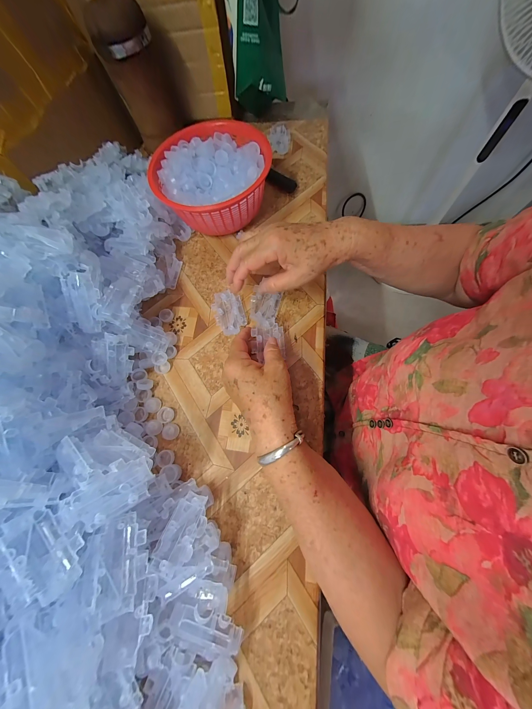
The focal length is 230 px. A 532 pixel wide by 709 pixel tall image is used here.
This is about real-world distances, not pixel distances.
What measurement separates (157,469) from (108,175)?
17.92 inches

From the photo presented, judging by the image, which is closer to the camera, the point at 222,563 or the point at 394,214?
the point at 222,563

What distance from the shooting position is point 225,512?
0.27m

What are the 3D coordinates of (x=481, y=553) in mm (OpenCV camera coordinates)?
(151, 140, 158)

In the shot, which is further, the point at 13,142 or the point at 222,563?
the point at 13,142

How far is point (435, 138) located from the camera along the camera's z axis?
103.6cm

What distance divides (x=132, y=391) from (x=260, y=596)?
284 millimetres

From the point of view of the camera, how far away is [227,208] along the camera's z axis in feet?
1.08

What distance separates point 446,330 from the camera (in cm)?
25.6

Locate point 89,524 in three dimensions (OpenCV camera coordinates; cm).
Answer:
(-15.3, 14.8, 19.5)

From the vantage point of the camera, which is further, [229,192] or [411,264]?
[229,192]

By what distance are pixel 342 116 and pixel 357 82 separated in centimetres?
10.6

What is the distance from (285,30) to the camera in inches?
27.90

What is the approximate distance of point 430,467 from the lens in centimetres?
20.7

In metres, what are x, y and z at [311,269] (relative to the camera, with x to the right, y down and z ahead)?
(0.053, -0.099, 0.266)

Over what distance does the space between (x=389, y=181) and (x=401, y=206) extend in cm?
14.4

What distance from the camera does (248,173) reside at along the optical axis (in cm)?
35.7

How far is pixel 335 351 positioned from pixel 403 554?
32.6cm

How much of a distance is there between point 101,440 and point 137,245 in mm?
269

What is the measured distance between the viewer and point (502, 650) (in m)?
0.13

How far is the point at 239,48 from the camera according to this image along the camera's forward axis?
1.297ft

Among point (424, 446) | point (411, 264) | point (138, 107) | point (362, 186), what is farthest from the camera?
point (362, 186)

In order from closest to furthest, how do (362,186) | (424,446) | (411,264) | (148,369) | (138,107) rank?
(424,446), (411,264), (148,369), (138,107), (362,186)
